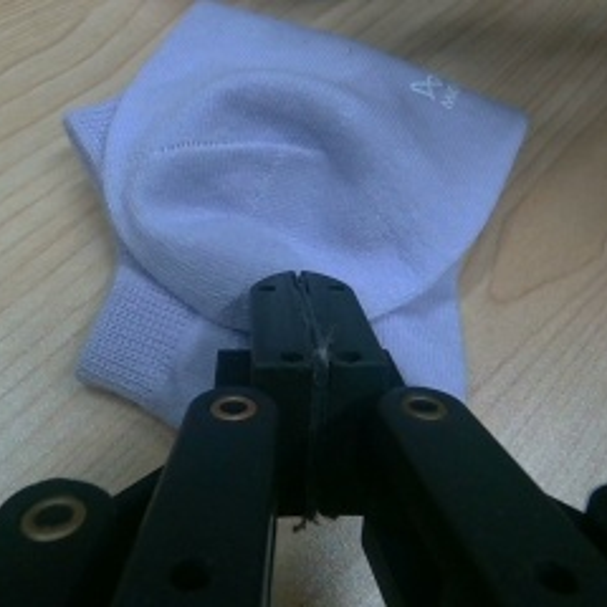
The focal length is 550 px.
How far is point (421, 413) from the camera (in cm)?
7.0
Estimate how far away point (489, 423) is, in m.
0.11
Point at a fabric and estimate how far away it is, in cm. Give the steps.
Pixel: (287, 153)
Edges: (103, 193), (456, 274)
Size in pixels = √((456 − 103)² + (274 − 193)²) = 362 px
Real size ≈ 7.2 cm
Depth = focal length × real size ÷ size in pixels = 550 × 7.2 ÷ 362 = 10.9 cm
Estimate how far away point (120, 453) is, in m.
0.10
